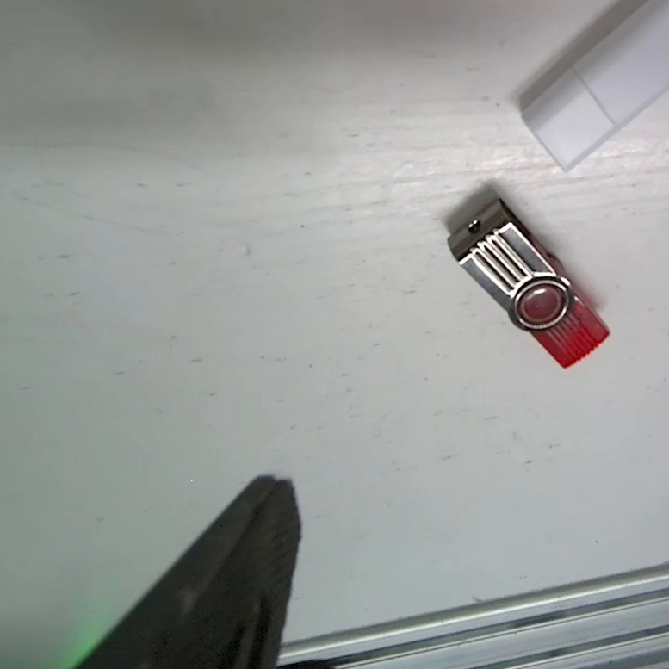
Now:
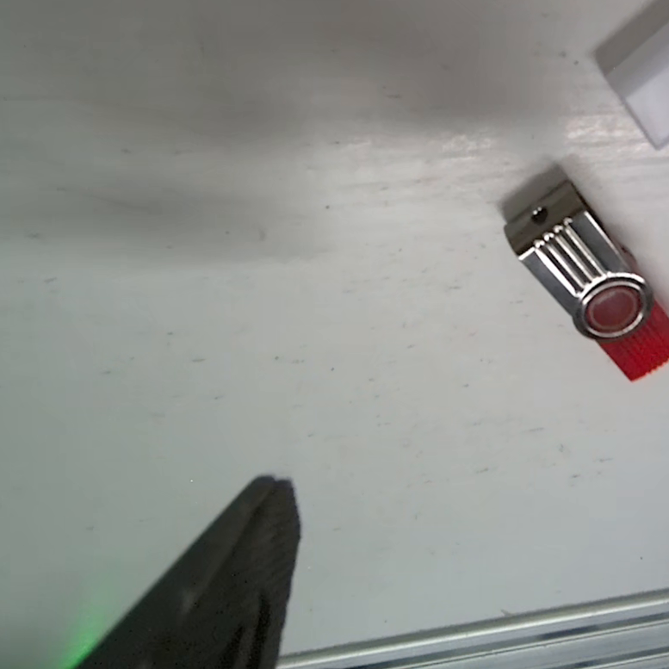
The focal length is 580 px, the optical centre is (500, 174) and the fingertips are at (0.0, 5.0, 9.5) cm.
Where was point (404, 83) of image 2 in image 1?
[361, 125]
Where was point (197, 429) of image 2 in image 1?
[194, 423]
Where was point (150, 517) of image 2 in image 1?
[152, 509]
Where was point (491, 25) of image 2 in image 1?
[427, 78]
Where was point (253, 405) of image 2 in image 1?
[243, 400]
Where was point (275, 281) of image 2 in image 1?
[260, 290]
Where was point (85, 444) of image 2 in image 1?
[97, 440]
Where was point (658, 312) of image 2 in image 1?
[583, 307]
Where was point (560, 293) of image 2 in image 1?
[495, 292]
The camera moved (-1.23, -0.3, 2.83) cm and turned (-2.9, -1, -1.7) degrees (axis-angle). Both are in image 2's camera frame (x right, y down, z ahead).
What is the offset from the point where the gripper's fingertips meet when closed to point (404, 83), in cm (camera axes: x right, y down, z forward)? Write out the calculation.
Same point in image 1: (361, 125)
Lens distortion: small
Corrected for the turn = (361, 125) rotated by (2.9, 1, 1.7) degrees = (373, 92)
Parallax in x = 373 - 404 = -31 px
Pixels from centre = 373 - 500 = -127 px
Depth = (focal length * move right - pixels from centre * move ahead) / parallax = (580 * (-1.23) - (-127) * 2.83) / (-31) = (-713.4 - (-359.41)) / (-31) = -353.99 / (-31) = 11.4 cm
Right of the camera = (x - centre x) * depth / focal length = (404 - 500) * 11.4 / 580 = -1.9 cm
Down from the camera = (y - centre y) * depth / focal length = (83 - 174) * 11.4 / 580 = -1.8 cm
Offset = (right, down, depth) - fingertips = (-1.9, -1.8, 11.4) - (0.0, 5.0, 9.5) = (-1.9, -6.8, 1.9) cm
Between the fingers? no
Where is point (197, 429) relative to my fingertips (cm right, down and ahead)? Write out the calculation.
Same point in image 1: (194, 423)
Lens distortion: small
Corrected for the turn = (194, 423) rotated by (2.9, 1, 1.7) degrees = (206, 378)
Parallax in y = 378 - 429 = -51 px
Pixels from centre = 378 - 174 = 204 px
Depth = (focal length * move down - pixels from centre * move ahead) / parallax = (580 * (-0.3) - 204 * 2.83) / (-51) = (-174 - 577.32) / (-51) = -751.32 / (-51) = 14.7 cm
Right of the camera ~ -7.7 cm
Down from the camera ~ 6.1 cm
Offset = (right, down, depth) - fingertips = (-7.7, 6.1, 14.7) - (0.0, 5.0, 9.5) = (-7.7, 1.1, 5.2) cm
Between the fingers? no
